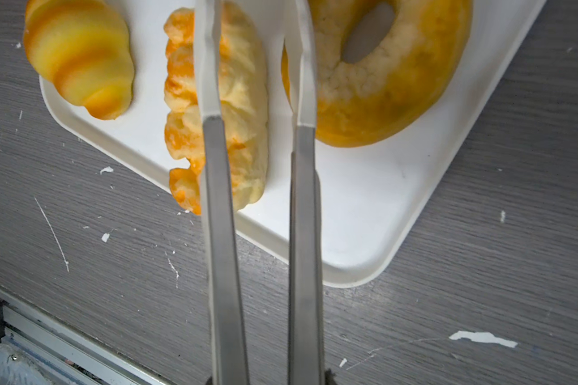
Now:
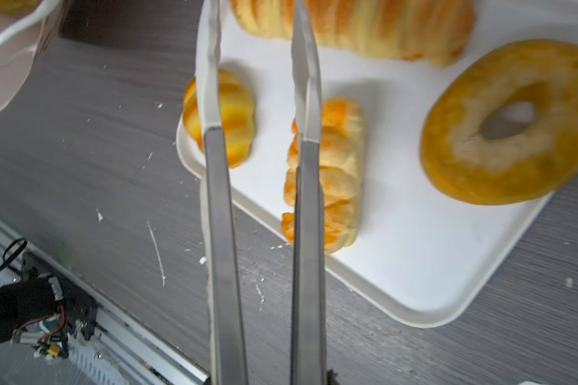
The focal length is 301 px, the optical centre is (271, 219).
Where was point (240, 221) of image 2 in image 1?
[139, 186]
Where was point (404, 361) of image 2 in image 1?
[334, 325]
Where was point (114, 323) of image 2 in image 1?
[24, 320]
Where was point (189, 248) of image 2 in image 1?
[87, 225]
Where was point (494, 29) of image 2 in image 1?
out of view
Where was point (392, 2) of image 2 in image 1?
out of view
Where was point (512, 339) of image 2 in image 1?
[444, 287]
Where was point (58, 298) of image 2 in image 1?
out of view
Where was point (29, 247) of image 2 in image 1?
out of view
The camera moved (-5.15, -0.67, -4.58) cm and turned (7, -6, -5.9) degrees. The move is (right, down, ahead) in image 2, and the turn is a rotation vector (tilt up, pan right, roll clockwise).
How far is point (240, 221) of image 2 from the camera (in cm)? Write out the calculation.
Match in image 1: (139, 186)
Lens distortion: small
Without the rotation = (139, 186) rotated by (-7, 6, 5.9) degrees = (178, 212)
Disparity in x = 178 - 240 = -62 px
Pixels from centre = 178 - 271 = -93 px
Depth = (focal length * move right - pixels from centre * move ahead) / disparity = (301 * (-5.15) - (-93) * (-4.58)) / (-62) = (-1550.15 - 425.94) / (-62) = -1976.09 / (-62) = 31.9 cm
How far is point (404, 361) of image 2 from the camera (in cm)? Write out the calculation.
Match in image 1: (334, 325)
Lens distortion: small, but non-square pixels can throw off triangulation
Depth ≈ 24.8 cm
